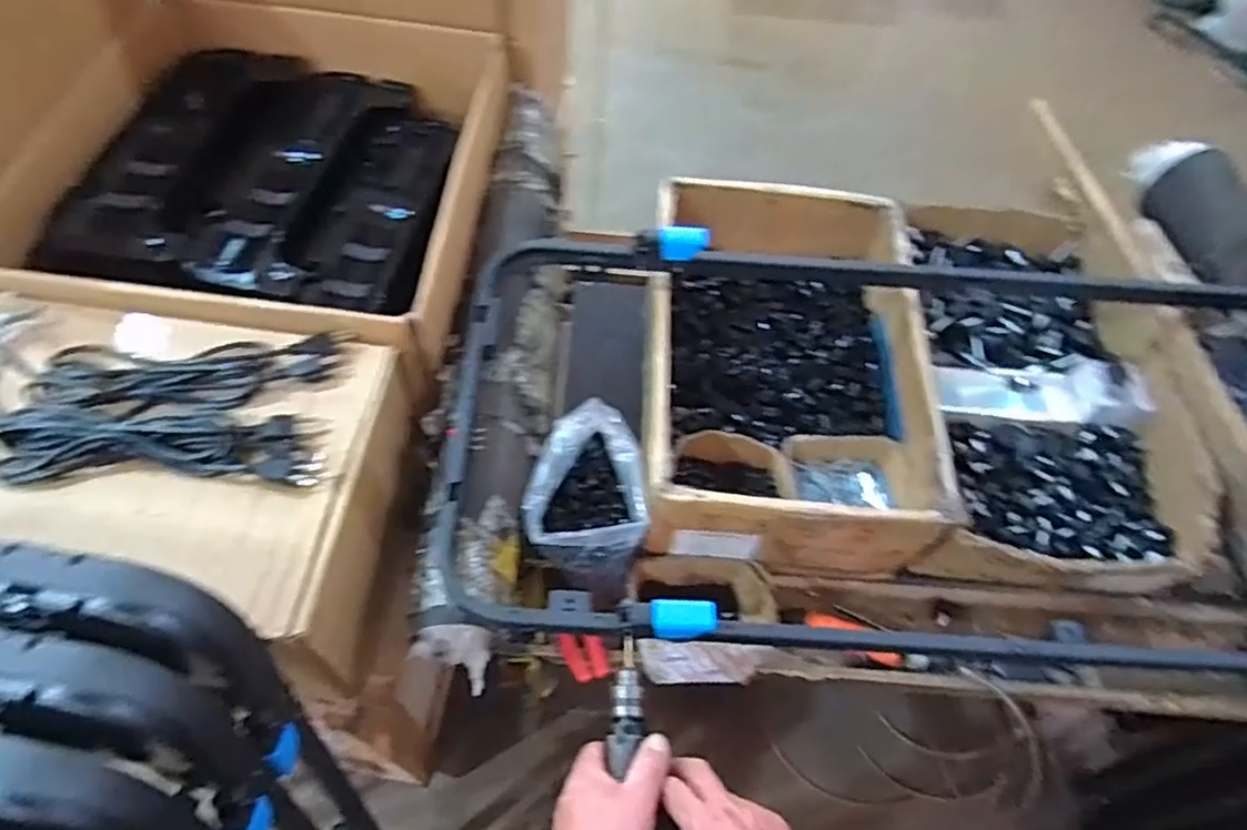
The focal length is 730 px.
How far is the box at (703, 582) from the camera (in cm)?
91.0
